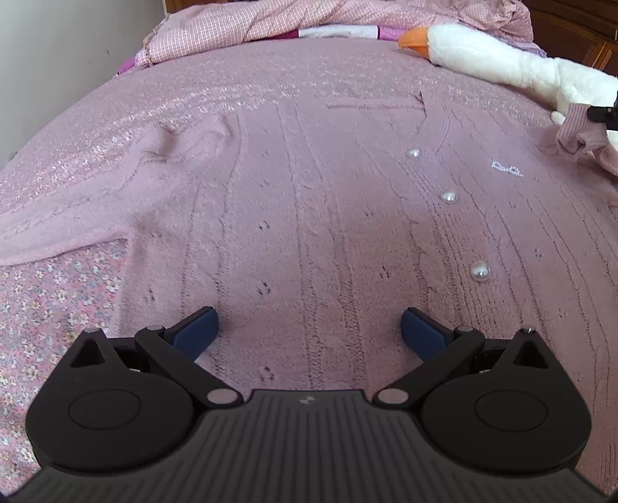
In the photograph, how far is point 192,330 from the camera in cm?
11.0

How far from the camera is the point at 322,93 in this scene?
1.241 feet

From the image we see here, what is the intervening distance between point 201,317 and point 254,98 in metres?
0.35

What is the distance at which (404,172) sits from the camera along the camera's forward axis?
0.23 m

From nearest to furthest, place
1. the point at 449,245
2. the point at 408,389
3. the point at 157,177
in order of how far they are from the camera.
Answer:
the point at 408,389, the point at 449,245, the point at 157,177

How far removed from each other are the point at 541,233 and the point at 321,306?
0.19 m

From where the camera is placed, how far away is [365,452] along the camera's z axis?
0.04 m

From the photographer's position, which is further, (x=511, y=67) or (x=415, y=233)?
(x=511, y=67)

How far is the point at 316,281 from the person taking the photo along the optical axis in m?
0.17

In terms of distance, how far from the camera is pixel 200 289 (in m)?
0.17

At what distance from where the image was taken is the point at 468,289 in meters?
0.15

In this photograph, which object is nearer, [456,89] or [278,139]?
[278,139]

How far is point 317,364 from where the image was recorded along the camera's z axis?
136 millimetres

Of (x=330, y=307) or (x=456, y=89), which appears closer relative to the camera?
(x=330, y=307)

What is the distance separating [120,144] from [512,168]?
0.47 meters

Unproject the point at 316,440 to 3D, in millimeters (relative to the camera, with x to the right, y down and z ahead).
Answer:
(1, 38, 47)

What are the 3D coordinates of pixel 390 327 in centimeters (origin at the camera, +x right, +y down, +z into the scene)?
(4.3, 4.5, 14.6)

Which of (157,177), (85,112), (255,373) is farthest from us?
(85,112)

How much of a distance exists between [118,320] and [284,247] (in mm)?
116

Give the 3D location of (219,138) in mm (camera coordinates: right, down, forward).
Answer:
(-97, -112, 285)

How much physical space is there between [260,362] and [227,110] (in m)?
0.33

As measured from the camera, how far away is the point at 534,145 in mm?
278

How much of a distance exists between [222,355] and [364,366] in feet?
0.24
